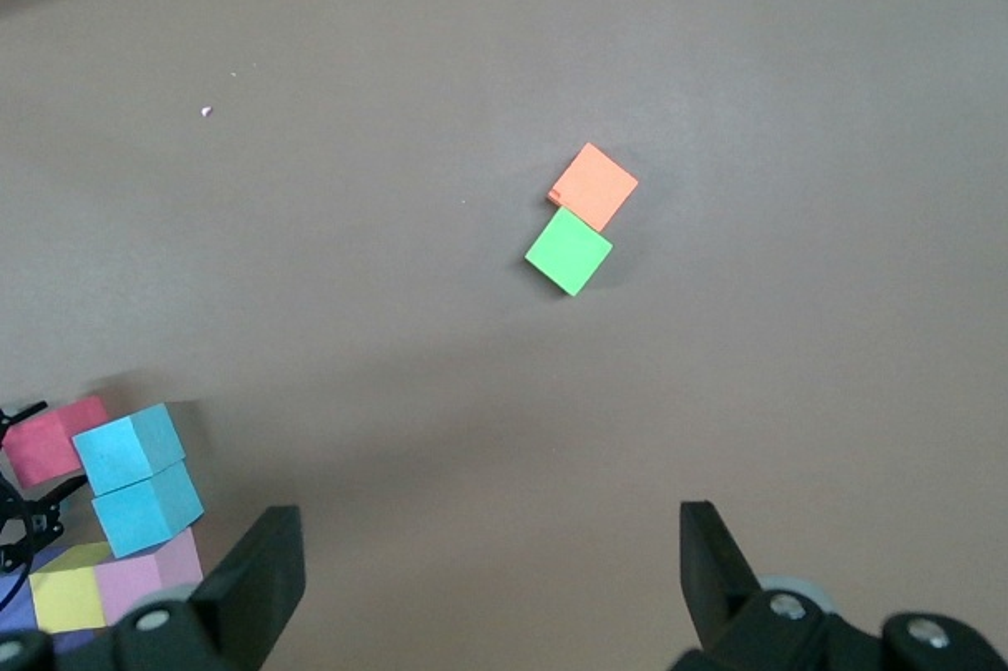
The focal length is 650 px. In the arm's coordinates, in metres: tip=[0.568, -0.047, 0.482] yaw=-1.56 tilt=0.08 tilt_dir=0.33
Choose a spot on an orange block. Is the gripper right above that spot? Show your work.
Orange block: at (595, 185)
Going straight down, the gripper lands at: (531, 315)
Offset right in the picture ≈ 0.060 m
Offset up in the picture ≈ 0.124 m
Picture right, in the arm's axes = (cos(yaw), sin(yaw)) = (cos(-1.56), sin(-1.56)) = (0.011, -1.000)
Picture up, in the arm's axes = (-sin(yaw), cos(yaw)) = (1.000, 0.011)
Move = offset right × picture right + offset up × picture up = 0.060 × (0.011, -1.000) + 0.124 × (1.000, 0.011) = (0.125, -0.059) m
New position = tip + move = (0.568, -0.047) + (0.125, -0.059) = (0.693, -0.106) m
Length of the move = √(0.125² + (-0.059)²) = 0.138 m
Lined up (within 0.02 m)? 0.138 ≥ 0.02, so no
